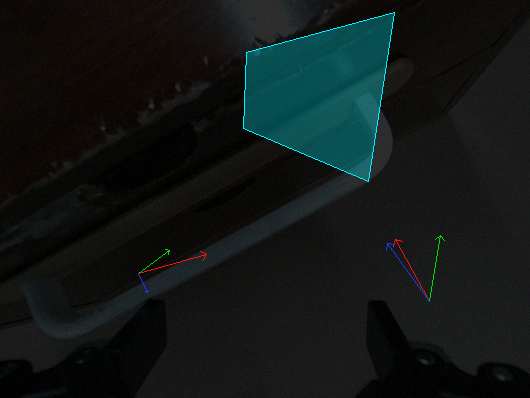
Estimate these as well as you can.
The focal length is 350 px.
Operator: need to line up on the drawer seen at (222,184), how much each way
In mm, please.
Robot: left 18; up 64
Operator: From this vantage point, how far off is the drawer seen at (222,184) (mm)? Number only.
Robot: 153
